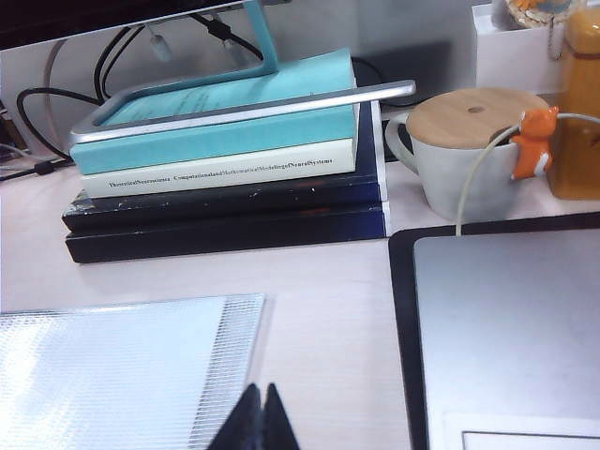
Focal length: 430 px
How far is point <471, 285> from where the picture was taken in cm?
roughly 25.5 cm
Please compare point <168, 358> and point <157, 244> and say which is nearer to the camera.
point <168, 358>
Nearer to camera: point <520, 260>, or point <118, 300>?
point <520, 260>
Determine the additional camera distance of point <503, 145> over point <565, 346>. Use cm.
roughly 8.2 cm
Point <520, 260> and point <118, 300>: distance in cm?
roughly 29.8 cm
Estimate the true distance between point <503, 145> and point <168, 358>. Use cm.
roughly 26.9 cm
